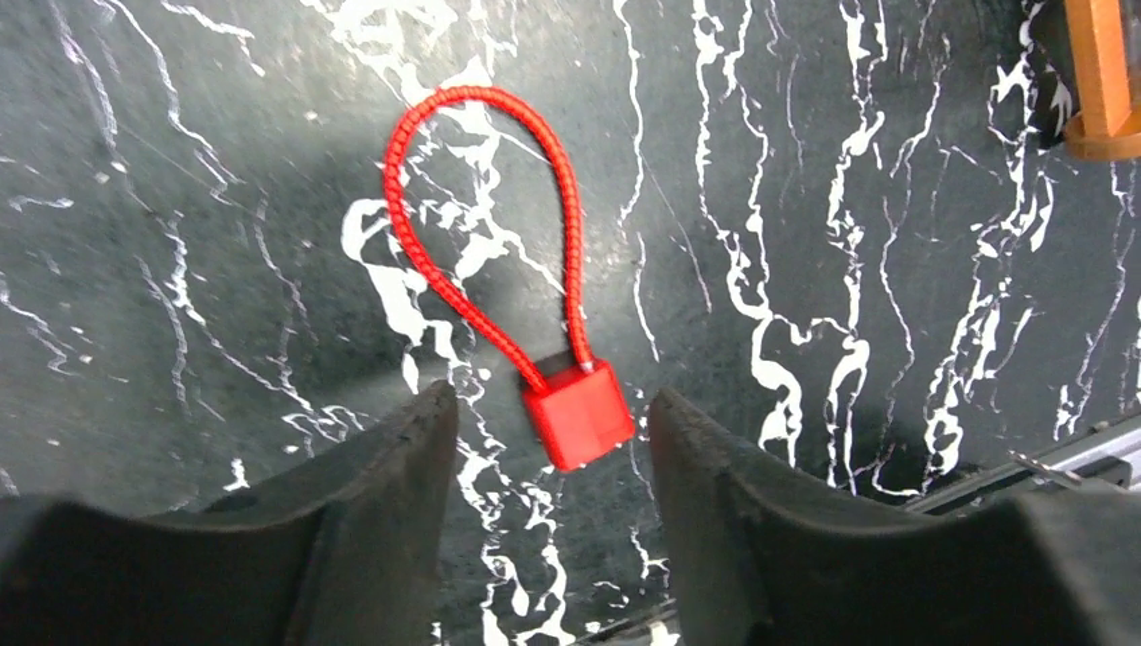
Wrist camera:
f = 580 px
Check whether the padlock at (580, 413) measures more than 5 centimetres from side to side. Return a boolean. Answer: False
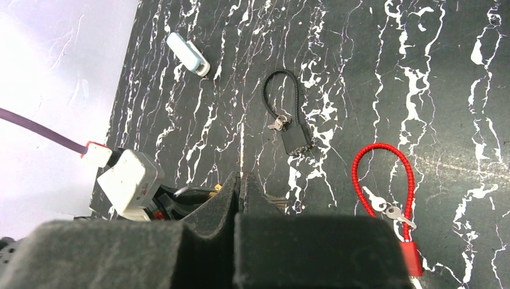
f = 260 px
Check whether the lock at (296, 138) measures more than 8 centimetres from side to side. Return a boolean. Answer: False
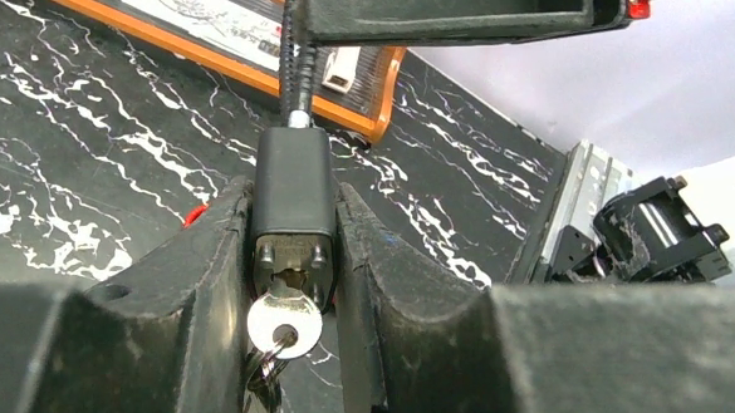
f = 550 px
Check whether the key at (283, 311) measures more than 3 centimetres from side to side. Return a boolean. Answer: False
